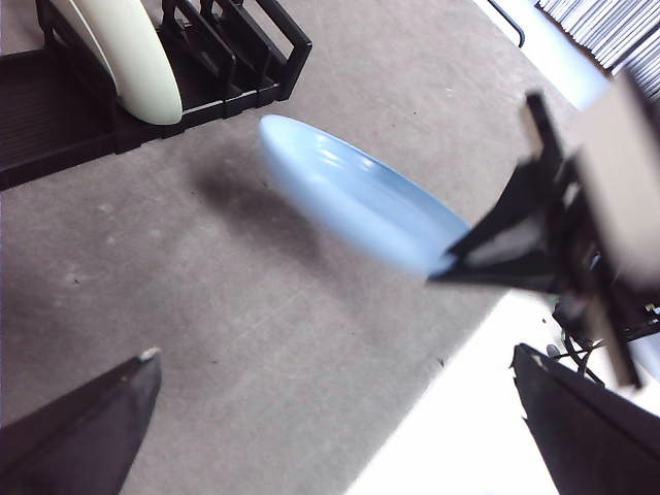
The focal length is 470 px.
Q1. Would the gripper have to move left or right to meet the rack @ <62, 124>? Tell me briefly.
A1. I'm going with left.

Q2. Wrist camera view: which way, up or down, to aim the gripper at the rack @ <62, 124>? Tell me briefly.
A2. Up, in the camera frame.

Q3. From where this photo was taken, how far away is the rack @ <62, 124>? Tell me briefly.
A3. Roughly 406 mm from the viewpoint.

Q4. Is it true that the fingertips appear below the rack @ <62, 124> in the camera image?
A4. Yes.

